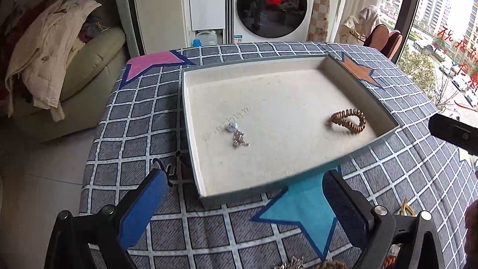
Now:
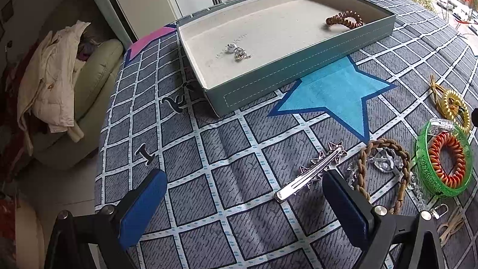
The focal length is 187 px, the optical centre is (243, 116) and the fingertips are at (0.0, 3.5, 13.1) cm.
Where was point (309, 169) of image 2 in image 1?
out of view
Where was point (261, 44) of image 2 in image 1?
[261, 131]
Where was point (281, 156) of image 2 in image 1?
[252, 258]
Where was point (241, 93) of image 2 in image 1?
[230, 196]
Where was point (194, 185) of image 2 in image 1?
[177, 261]
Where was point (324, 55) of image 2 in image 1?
[316, 168]
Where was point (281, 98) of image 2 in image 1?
[265, 205]
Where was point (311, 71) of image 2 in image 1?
[299, 180]
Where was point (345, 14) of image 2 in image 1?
[352, 111]
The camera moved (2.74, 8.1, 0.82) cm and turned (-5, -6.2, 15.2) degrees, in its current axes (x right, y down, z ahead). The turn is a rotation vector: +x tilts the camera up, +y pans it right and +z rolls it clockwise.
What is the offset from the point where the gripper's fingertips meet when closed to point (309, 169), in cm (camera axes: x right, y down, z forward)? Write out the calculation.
Same point in image 1: out of view, so can't triangulate
Depth by eye ≈ 11.7 cm
Right of the camera ≈ 4.4 cm
Down from the camera ≈ 3.6 cm
Offset = (right, down, depth) − fingertips = (4.4, 3.6, 11.7) − (0.0, 3.5, 13.1) = (4.4, 0.1, -1.4) cm
Is that point where the fingertips would close? maybe
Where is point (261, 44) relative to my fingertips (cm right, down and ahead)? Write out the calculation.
Same point in image 1: (261, 131)
Lens distortion: small
With the camera's turn undone = (261, 131) rotated by (5, 6.2, -15.2) degrees = (283, 107)
Shift in y = 107 − 44 = 63 px
Pixels from centre = 107 − 116 = -9 px
Depth = (focal length × move down − pixels from centre × move ahead) ÷ shift = (187 × 8.1 − (-9) × 0.82) ÷ 63 = (1514.7 − (-7.38)) ÷ 63 = 1522.08 ÷ 63 = 24.2 cm
Right of the camera ≈ 2.4 cm
Down from the camera ≈ -9.9 cm
Offset = (right, down, depth) − fingertips = (2.4, -9.9, 24.2) − (0.0, 3.5, 13.1) = (2.4, -13.4, 11.1) cm
Is that point where the fingertips would close? no
